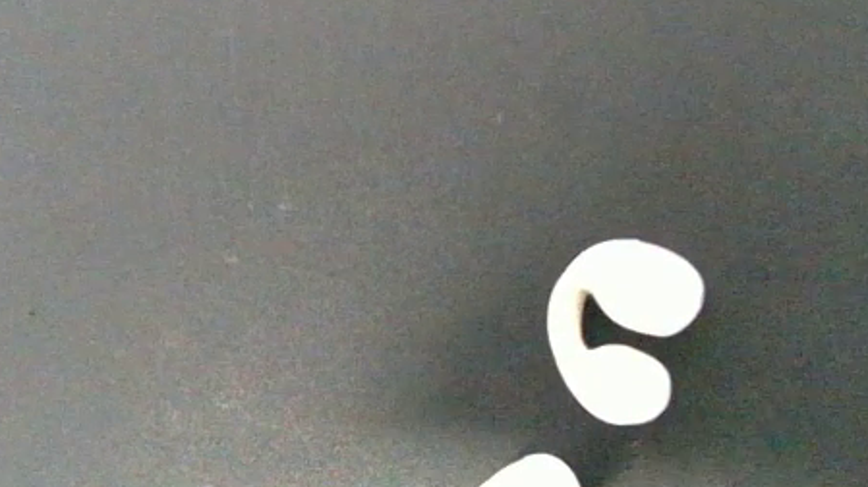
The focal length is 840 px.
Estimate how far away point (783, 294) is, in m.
0.125
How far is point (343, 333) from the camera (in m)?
0.157
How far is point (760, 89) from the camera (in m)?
0.131
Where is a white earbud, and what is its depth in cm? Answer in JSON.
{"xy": [644, 283], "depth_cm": 12.4}
